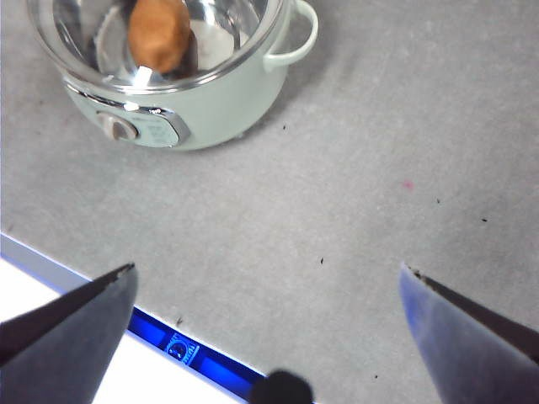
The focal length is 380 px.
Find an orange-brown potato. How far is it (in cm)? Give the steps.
Location: (160, 29)
Edge pixels: (128, 37), (189, 37)
Span in the image = 189 - 128 = 61 px
Actual span ~ 6.0 cm
Distance = focal length * actual span / span in the image = 380 * 6.0 / 61 = 37.4 cm
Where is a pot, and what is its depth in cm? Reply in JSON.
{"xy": [200, 105], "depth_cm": 35.1}
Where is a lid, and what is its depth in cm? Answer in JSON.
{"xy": [82, 33], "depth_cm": 39.8}
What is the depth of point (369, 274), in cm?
41.0
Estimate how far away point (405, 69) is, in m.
0.478
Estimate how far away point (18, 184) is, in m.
0.439
